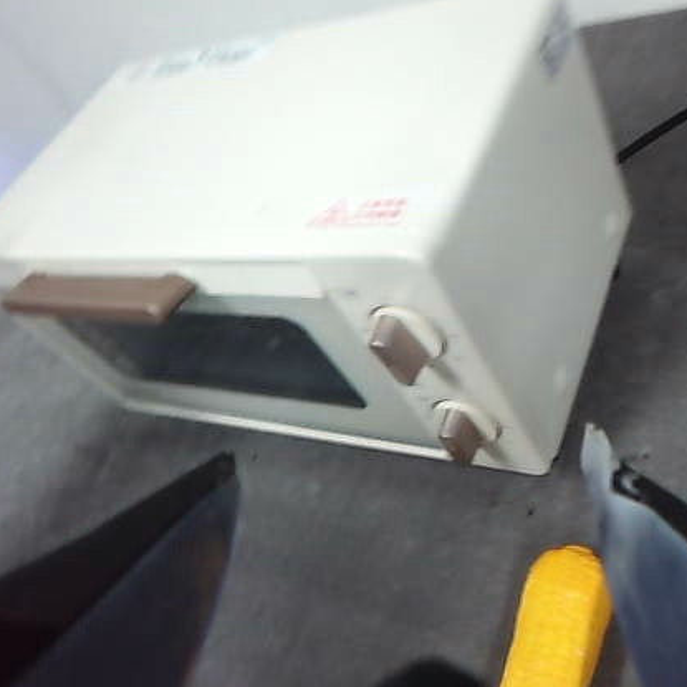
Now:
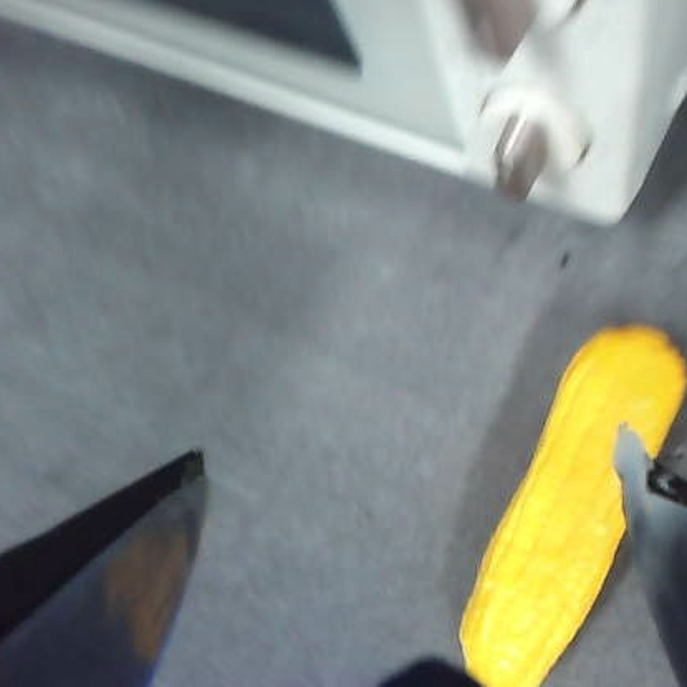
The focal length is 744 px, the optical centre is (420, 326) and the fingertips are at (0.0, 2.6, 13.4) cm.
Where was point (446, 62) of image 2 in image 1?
[402, 391]
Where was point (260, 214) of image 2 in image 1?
[323, 517]
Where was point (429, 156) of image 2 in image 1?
[423, 454]
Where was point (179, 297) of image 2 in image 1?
[270, 587]
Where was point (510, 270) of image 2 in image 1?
[493, 526]
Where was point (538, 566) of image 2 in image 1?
out of view
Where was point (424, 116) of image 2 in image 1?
[410, 428]
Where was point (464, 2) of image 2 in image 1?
[379, 355]
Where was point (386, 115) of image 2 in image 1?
[390, 432]
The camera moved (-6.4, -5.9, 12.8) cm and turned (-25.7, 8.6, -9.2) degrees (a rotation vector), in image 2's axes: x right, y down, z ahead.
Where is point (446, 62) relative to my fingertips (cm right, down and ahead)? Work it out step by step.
In image 1: (402, 391)
Lens distortion: small
Without the rotation = (402, 391) rotated by (25.7, -8.6, 9.2) degrees = (300, 30)
Parallax in x = 300 - 446 = -146 px
Pixels from centre = 300 - 420 = -120 px
Depth = (focal length * move right - pixels from centre * move ahead) / parallax = (744 * (-6.4) - (-120) * 12.8) / (-146) = (-4761.6 - (-1536)) / (-146) = -3225.6 / (-146) = 22.1 cm
Right of the camera = (x - centre x) * depth / focal length = (446 - 420) * 22.1 / 744 = 0.8 cm
Down from the camera = (y - centre y) * depth / focal length = (62 - 326) * 22.1 / 744 = -7.8 cm
From the fingertips = (right, down, depth) - fingertips = (0.8, -7.8, 22.1) - (0.0, 2.6, 13.4) = (0.8, -10.4, 8.7) cm
Between the fingers? no
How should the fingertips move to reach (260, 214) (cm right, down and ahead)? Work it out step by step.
In image 1: (323, 517)
Lens distortion: small
Without the rotation = (323, 517) rotated by (25.7, -8.6, 9.2) degrees = (203, 151)
Parallax in y = 151 - 214 = -63 px
Pixels from centre = 151 - 326 = -175 px
Depth = (focal length * move down - pixels from centre * move ahead) / parallax = (744 * (-5.9) - (-175) * 12.8) / (-63) = (-4389.6 - (-2240)) / (-63) = -2149.6 / (-63) = 34.1 cm
Right of the camera = (x - centre x) * depth / focal length = (260 - 420) * 34.1 / 744 = -7.3 cm
Down from the camera = (y - centre y) * depth / focal length = (214 - 326) * 34.1 / 744 = -5.1 cm
From the fingertips = (right, down, depth) - fingertips = (-7.3, -5.1, 34.1) - (0.0, 2.6, 13.4) = (-7.3, -7.7, 20.7) cm
Between the fingers? no
